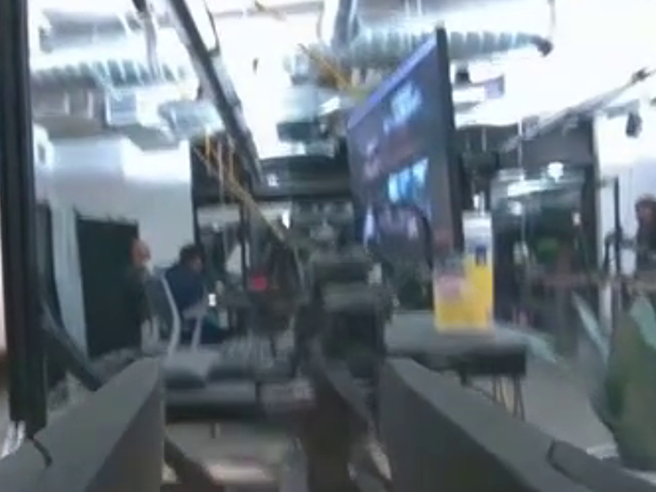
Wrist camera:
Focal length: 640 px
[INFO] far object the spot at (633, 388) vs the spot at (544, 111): spot at (544, 111)
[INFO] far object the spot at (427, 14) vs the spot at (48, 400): spot at (427, 14)
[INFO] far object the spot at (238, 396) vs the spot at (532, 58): spot at (532, 58)
